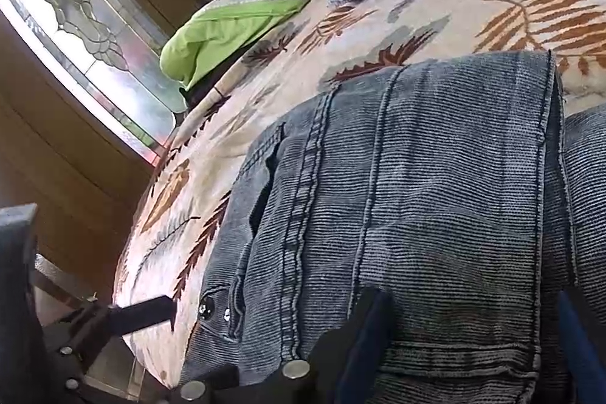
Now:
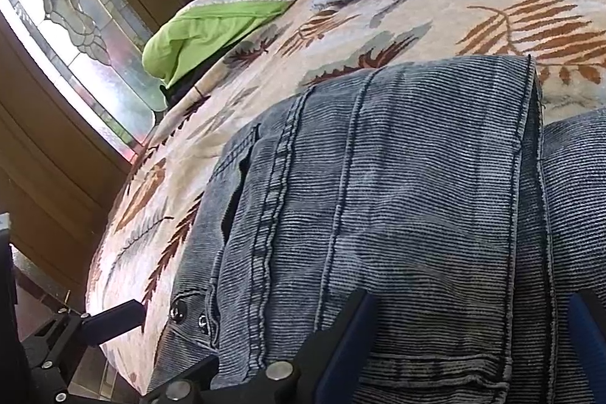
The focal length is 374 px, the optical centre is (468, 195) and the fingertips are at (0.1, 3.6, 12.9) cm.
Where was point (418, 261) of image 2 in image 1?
[447, 252]
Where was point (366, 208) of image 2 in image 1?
[396, 201]
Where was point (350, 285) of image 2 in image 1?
[379, 275]
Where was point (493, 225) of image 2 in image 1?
[520, 216]
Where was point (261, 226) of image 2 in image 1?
[292, 221]
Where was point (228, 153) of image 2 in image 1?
[254, 152]
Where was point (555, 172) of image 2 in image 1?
[576, 161]
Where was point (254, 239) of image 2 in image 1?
[285, 233]
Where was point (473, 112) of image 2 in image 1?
[497, 107]
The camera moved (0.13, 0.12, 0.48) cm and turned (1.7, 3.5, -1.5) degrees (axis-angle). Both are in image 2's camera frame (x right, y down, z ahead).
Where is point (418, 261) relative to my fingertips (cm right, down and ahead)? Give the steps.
Match in image 1: (447, 252)
Lens distortion: small
Corrected for the turn = (447, 252) rotated by (-1.7, -3.5, 1.5) degrees = (422, 263)
Disparity in x = 422 - 418 = 4 px, too small to triangulate
Depth by eye ≈ 12.3 cm
Right of the camera = (x - centre x) · depth / focal length = (418 - 468) · 12.3 / 374 = -1.6 cm
Down from the camera = (y - centre y) · depth / focal length = (261 - 195) · 12.3 / 374 = 2.2 cm
From the fingertips = (right, down, depth) - fingertips = (-1.6, 2.2, 12.3) - (0.1, 3.6, 12.9) = (-1.7, -1.4, -0.6) cm
Between the fingers? maybe
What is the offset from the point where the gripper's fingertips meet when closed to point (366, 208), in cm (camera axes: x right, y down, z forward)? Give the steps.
Match in image 1: (396, 201)
Lens distortion: small
Corrected for the turn = (396, 201) rotated by (-1.7, -3.5, 1.5) degrees = (372, 210)
Disparity in x = 372 - 366 = 6 px, too small to triangulate
Depth by eye ≈ 13.2 cm
Right of the camera = (x - centre x) · depth / focal length = (366 - 468) · 13.2 / 374 = -3.6 cm
Down from the camera = (y - centre y) · depth / focal length = (208 - 195) · 13.2 / 374 = 0.5 cm
From the fingertips = (right, down, depth) - fingertips = (-3.6, 0.5, 13.2) - (0.1, 3.6, 12.9) = (-3.7, -3.1, 0.3) cm
Between the fingers? no
